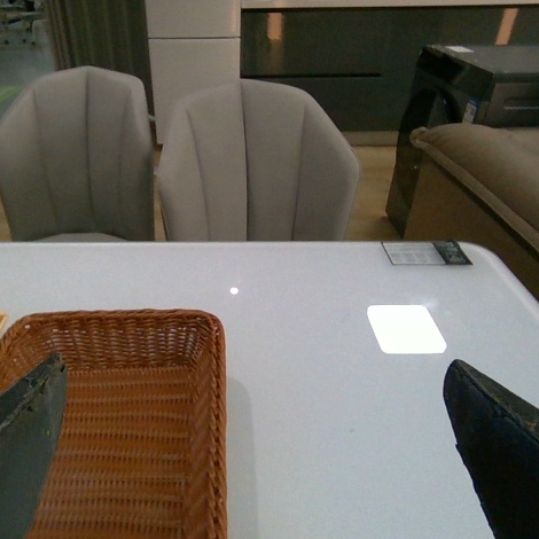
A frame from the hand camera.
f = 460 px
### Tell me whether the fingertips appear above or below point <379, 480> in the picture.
In the picture, the fingertips are above point <379, 480>.

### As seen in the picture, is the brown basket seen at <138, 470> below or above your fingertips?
The brown basket seen at <138, 470> appears below the fingertips in the picture.

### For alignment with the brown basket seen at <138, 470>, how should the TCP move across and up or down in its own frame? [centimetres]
Move the gripper 8.4 cm to the left and 31.1 cm down.

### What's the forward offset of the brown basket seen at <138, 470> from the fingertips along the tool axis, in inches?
Around 7.9 in forward.

